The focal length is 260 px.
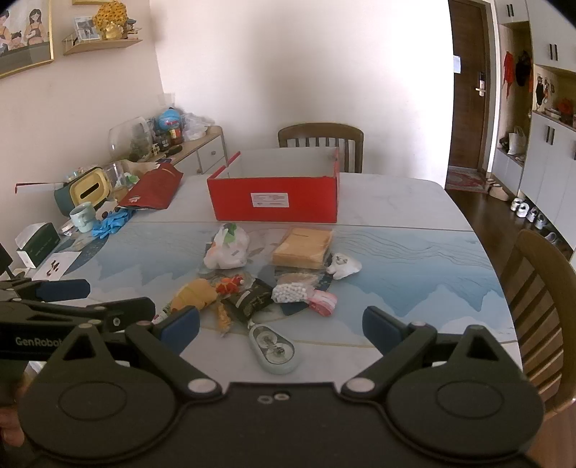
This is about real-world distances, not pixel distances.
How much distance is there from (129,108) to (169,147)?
0.318m

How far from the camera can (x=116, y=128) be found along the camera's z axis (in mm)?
956

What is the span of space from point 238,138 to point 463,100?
2.541m

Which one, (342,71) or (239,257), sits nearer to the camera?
(239,257)

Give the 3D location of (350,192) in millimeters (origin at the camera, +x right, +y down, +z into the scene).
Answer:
(176, -138, 668)

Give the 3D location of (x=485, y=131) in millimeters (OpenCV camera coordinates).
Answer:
(2334, -1312, 2192)

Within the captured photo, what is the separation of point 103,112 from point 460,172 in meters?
3.217

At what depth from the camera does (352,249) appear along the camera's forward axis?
482 mm

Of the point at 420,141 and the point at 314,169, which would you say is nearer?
the point at 314,169

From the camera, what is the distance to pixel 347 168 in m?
1.340

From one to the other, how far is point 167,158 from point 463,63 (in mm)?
3003

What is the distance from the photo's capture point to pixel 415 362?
6.8cm

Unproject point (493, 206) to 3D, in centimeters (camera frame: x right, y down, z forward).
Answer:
(201.6, -37.9, 194.2)

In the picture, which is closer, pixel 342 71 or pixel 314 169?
pixel 314 169

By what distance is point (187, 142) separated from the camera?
132.3 cm

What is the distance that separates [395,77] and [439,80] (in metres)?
0.237

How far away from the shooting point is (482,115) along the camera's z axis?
2.132 metres

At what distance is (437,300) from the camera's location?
357mm

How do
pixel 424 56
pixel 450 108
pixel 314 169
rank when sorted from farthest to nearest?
pixel 450 108 → pixel 424 56 → pixel 314 169

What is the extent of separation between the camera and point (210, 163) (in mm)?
1335

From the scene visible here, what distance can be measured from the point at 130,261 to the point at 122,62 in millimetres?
1156

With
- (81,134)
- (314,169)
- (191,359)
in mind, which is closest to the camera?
(191,359)

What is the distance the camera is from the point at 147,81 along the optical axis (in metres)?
1.160
